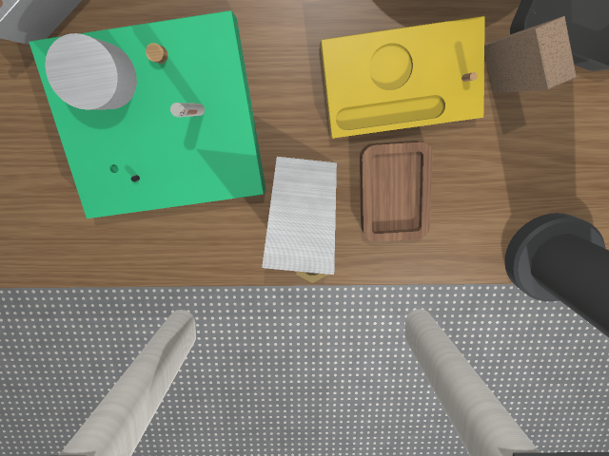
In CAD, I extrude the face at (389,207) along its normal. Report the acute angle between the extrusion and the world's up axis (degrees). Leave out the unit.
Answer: 0
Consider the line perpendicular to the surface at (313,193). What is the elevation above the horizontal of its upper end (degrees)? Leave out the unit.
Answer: 41
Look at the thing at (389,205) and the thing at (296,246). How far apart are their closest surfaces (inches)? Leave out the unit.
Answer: 0.9
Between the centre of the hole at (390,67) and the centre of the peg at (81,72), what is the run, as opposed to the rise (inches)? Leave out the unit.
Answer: 9.3
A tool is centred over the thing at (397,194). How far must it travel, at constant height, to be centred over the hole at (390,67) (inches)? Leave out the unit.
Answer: 4.3
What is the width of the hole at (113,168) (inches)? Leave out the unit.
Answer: 0.3
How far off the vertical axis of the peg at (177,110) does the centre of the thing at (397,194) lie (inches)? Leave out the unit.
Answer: 7.5
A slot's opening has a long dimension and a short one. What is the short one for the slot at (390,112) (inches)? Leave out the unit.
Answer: 0.8
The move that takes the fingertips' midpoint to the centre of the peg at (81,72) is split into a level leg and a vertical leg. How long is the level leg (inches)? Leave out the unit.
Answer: 7.4
